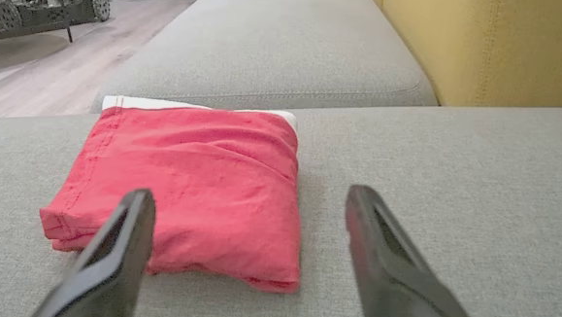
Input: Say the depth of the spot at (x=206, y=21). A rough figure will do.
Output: 1.03 m.
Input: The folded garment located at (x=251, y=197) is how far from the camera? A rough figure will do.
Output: 0.28 m.
